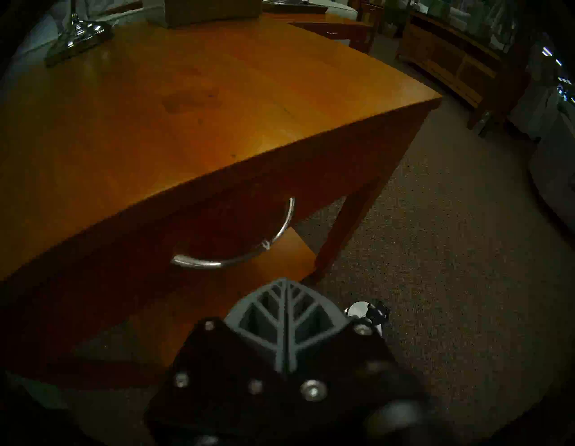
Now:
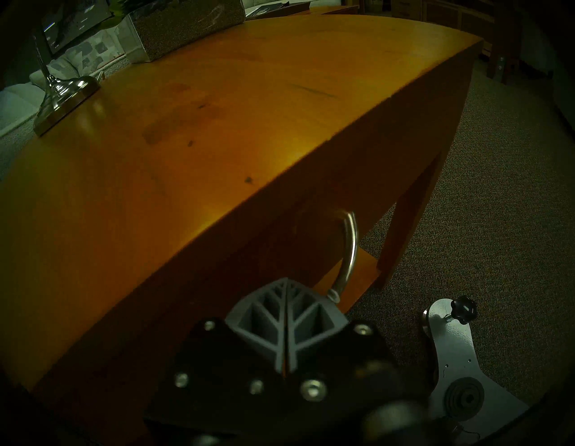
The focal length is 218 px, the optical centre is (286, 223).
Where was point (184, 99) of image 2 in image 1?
[197, 83]
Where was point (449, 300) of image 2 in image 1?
[367, 303]
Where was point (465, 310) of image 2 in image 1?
[379, 314]
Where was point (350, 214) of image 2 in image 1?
[291, 198]
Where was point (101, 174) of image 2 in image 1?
[128, 121]
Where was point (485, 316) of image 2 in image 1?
[399, 328]
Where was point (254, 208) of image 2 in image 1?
[233, 171]
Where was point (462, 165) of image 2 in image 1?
[412, 197]
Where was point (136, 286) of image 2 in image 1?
[160, 192]
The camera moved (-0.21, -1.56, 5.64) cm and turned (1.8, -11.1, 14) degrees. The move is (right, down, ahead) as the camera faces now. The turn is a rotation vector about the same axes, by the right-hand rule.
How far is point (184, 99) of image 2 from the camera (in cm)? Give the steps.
Match in image 1: (197, 83)
Lens distortion: too large to triangulate
Depth by eye ≈ 12.7 cm
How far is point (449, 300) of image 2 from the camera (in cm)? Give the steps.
Match in image 1: (367, 303)
Lens distortion: too large to triangulate
Depth by eye ≈ 48.0 cm
